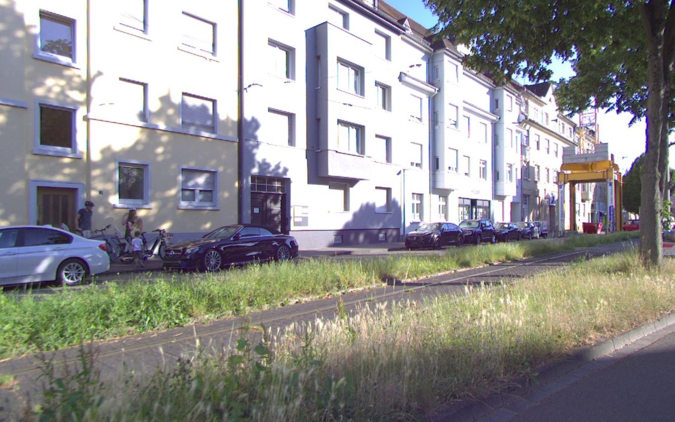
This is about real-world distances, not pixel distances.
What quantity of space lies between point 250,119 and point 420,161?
15443mm

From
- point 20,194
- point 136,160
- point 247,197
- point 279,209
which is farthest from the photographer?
point 279,209

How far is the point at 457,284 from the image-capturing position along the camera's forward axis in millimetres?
10575

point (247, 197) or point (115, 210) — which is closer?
point (115, 210)

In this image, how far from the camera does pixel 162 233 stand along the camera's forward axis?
15726 millimetres

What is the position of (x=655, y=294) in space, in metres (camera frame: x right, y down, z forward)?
(5.20, 1.31, 7.47)

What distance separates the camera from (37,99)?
14216 mm

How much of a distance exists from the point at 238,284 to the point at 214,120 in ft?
41.7

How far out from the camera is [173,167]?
1758cm

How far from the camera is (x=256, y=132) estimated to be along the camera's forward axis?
67.2ft

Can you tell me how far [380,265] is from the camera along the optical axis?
11192 millimetres

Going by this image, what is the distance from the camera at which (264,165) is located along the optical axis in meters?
20.9

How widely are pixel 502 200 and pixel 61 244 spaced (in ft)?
130

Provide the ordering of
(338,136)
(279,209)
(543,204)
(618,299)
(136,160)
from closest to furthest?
(618,299) < (136,160) < (279,209) < (338,136) < (543,204)

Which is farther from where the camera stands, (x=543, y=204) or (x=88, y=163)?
(x=543, y=204)

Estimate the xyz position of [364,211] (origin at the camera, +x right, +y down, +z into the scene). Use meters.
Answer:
(1.55, 0.06, 26.53)

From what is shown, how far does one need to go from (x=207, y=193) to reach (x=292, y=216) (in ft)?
15.2

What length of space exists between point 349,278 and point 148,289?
4.48 metres

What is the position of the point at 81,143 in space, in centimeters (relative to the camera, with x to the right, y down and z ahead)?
(-854, -216, 1519)

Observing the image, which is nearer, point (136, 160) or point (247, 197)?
point (136, 160)

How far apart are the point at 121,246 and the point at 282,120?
1014cm

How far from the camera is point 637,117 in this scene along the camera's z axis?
1921 centimetres

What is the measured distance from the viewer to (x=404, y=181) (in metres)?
30.0
